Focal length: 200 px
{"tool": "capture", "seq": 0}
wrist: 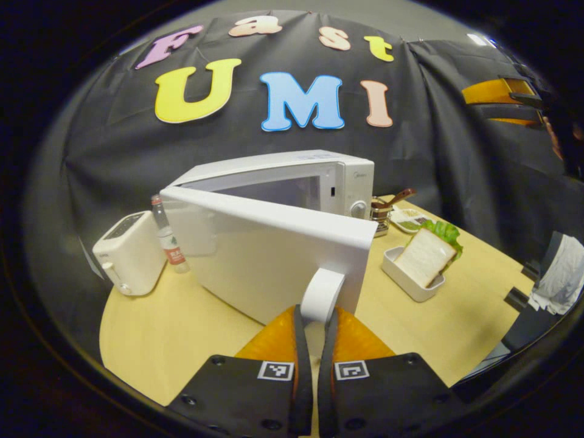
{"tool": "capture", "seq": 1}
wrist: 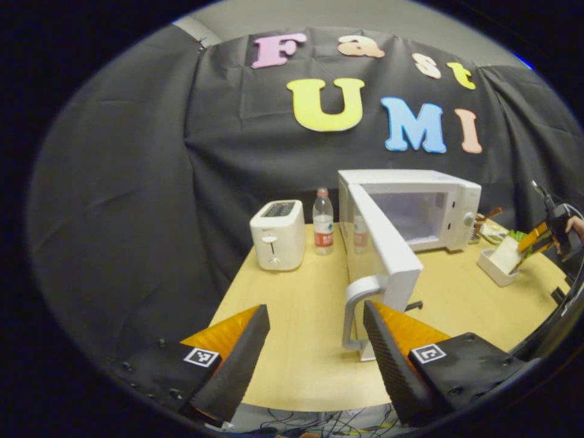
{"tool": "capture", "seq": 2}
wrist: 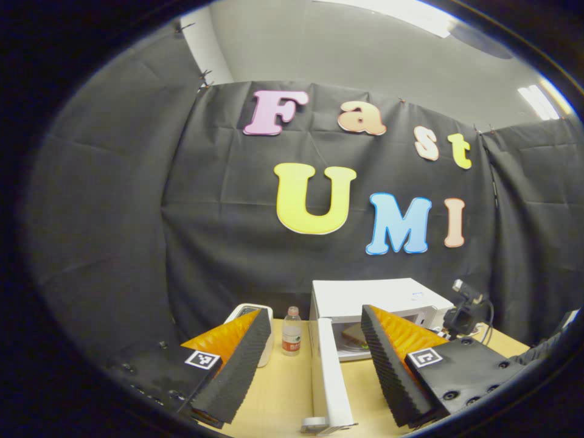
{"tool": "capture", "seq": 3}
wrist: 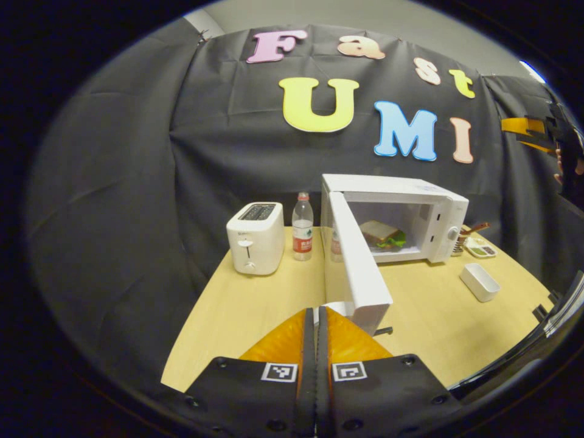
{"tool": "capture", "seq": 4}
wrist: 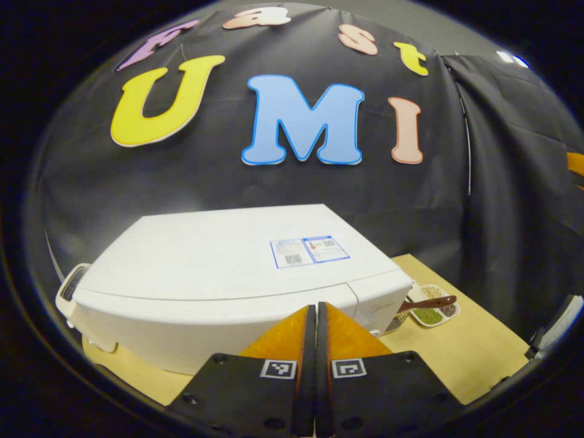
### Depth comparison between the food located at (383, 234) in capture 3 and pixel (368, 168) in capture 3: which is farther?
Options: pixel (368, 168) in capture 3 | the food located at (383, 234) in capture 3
pixel (368, 168) in capture 3

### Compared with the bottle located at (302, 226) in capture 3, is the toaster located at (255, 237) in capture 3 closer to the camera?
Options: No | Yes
Yes

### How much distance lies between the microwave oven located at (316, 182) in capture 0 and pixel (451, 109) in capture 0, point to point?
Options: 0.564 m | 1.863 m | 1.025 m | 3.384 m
1.025 m

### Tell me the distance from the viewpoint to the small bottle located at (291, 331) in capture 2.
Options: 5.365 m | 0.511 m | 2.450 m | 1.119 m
0.511 m

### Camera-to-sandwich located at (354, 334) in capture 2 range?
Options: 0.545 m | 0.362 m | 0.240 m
0.545 m

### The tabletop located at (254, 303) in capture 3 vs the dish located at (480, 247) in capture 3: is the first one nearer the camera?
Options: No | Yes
Yes

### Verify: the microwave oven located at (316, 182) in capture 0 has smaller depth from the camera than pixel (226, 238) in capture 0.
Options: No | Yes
No

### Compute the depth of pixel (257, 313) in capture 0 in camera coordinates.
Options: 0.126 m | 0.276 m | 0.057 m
0.276 m

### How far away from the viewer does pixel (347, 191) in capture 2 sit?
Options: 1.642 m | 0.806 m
0.806 m

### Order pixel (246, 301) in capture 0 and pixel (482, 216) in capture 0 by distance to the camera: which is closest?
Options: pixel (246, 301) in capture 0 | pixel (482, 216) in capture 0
pixel (246, 301) in capture 0

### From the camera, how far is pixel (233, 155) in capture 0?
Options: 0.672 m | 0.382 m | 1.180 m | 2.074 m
0.672 m

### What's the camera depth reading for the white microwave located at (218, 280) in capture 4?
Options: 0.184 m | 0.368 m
0.184 m

